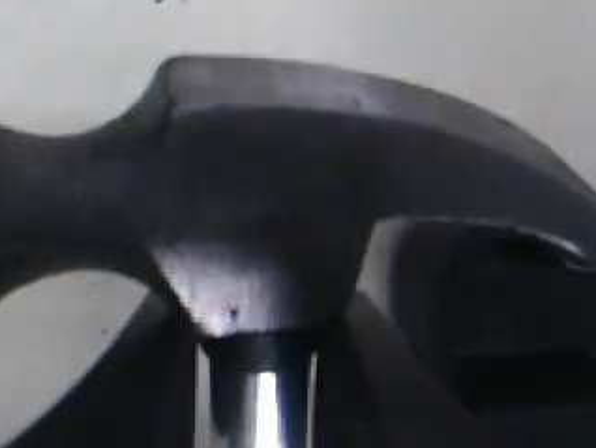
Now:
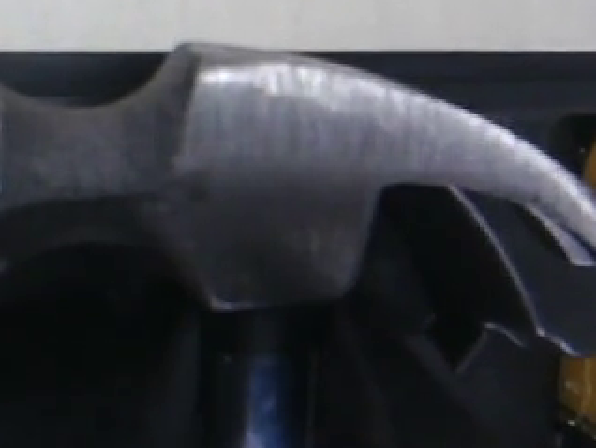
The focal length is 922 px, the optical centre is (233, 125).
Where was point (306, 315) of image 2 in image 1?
on the gripper
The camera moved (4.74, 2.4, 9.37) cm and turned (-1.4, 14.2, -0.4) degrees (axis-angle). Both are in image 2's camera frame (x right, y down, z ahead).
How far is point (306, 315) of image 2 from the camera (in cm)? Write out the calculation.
In image 1: it moves with the camera, so can't triangulate
Depth by eye ≈ 10.3 cm
